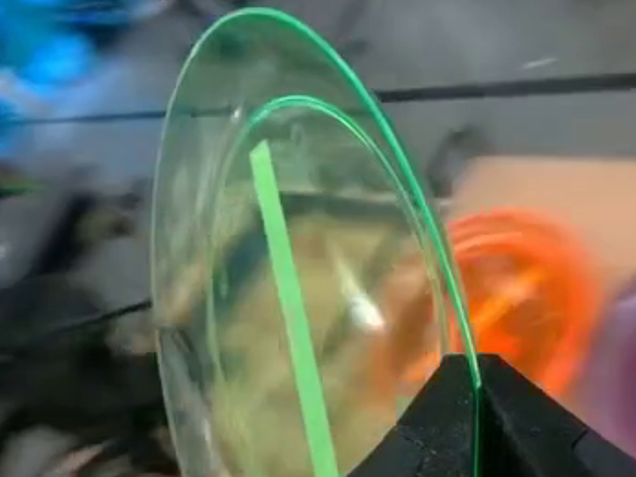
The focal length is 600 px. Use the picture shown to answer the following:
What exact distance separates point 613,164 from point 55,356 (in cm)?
45.0

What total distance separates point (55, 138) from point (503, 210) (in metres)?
3.17

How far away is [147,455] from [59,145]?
115.61 inches

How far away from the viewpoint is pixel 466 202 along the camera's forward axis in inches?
17.18

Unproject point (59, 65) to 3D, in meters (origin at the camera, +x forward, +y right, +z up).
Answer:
(3.346, -1.285, 0.873)

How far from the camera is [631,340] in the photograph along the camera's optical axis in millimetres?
281

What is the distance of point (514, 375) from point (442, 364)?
13 mm

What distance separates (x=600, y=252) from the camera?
1.091ft

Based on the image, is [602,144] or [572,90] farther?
[572,90]

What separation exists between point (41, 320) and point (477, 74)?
6.513ft

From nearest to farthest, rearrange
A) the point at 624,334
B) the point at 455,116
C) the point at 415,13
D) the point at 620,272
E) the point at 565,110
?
1. the point at 624,334
2. the point at 620,272
3. the point at 565,110
4. the point at 455,116
5. the point at 415,13

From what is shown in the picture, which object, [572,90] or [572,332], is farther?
[572,90]

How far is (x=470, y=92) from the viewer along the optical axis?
216.6 cm

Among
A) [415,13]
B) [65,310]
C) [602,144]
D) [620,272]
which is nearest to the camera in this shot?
[620,272]

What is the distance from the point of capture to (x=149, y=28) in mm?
3475

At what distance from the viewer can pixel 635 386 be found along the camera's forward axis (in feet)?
0.88

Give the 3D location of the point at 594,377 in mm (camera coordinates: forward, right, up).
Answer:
(284, 142, -71)

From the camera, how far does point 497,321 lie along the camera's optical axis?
35.2cm

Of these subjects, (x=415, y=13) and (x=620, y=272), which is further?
(x=415, y=13)

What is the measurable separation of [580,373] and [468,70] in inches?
83.21

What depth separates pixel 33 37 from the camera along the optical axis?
129.51 inches

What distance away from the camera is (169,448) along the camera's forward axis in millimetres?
525

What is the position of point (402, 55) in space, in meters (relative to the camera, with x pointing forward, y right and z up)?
(2.653, 0.380, 0.803)
